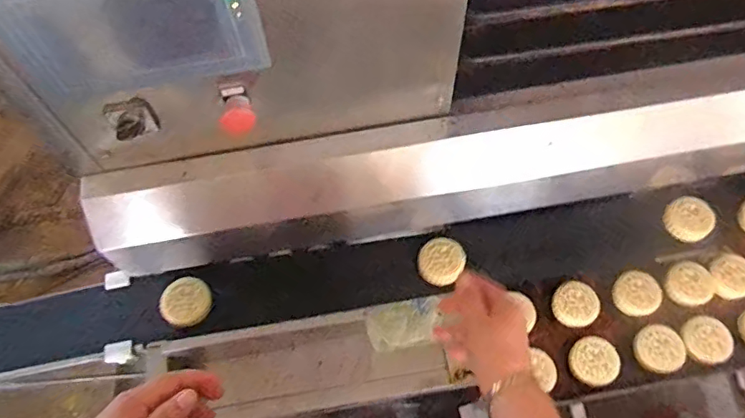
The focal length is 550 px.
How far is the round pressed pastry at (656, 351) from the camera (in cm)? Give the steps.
Edges: (633, 349), (686, 349)
True size ≈ 8.2 cm
Apparent size = 686 - 633 = 53 px
Distance = focal length * true size / apparent size = 550 * 8.2 / 53 = 85.1 cm
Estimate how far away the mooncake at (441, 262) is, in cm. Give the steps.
Edges: (441, 236), (441, 287)
True size ≈ 7.9 cm
Apparent size = 287 - 236 = 51 px
Distance = focal length * true size / apparent size = 550 * 7.9 / 51 = 85.2 cm
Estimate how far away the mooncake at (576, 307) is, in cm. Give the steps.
Edges: (550, 304), (601, 304)
True size ≈ 8.2 cm
Apparent size = 601 - 550 = 51 px
Distance = focal length * true size / apparent size = 550 * 8.2 / 51 = 88.4 cm
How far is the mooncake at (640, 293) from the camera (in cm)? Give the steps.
Edges: (611, 293), (662, 293)
True size ≈ 8.4 cm
Apparent size = 662 - 611 = 51 px
Distance = focal length * true size / apparent size = 550 * 8.4 / 51 = 90.6 cm
